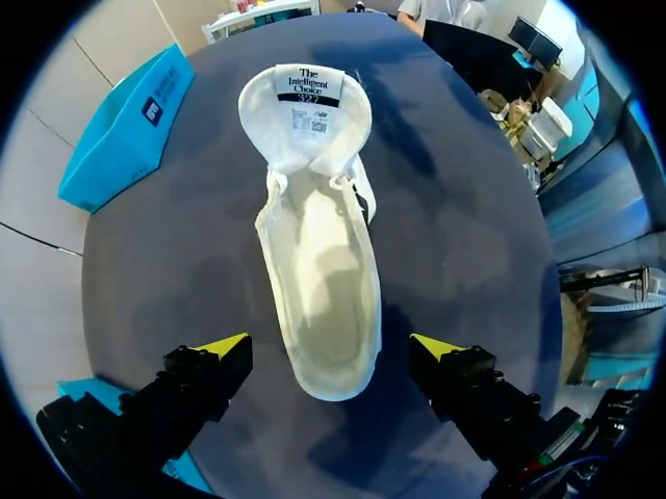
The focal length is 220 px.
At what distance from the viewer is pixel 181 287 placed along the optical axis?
24.3 centimetres

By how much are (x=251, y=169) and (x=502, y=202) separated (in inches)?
14.09

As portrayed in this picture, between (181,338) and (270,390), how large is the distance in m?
0.138

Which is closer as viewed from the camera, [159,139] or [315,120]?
[315,120]

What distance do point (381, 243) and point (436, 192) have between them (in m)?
0.102

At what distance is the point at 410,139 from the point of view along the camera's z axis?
26.6 cm

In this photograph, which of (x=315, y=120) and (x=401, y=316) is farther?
(x=401, y=316)

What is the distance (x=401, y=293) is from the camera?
0.226 m

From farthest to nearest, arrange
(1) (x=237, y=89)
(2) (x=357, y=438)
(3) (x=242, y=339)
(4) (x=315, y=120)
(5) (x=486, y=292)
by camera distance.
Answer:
(1) (x=237, y=89)
(5) (x=486, y=292)
(2) (x=357, y=438)
(4) (x=315, y=120)
(3) (x=242, y=339)

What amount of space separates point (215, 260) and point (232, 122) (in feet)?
0.782

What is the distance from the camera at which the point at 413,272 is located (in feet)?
0.754

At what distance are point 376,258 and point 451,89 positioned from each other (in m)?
0.379

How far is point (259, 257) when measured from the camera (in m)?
0.245

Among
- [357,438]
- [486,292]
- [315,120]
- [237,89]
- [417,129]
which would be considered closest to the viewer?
[315,120]

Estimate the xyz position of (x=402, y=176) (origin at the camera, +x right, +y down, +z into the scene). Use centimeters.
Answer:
(8.9, -9.8, 25.4)

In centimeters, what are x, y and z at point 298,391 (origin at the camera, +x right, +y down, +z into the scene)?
(-3.7, 15.3, 21.0)

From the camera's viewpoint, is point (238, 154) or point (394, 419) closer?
point (394, 419)

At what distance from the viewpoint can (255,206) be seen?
25.8 cm

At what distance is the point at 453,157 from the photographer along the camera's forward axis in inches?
10.12

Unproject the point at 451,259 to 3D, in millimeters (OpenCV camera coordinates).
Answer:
(140, 6, 230)

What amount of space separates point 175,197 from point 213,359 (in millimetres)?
315

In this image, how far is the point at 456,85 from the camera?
29.4 cm

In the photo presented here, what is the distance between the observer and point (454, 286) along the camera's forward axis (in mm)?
223
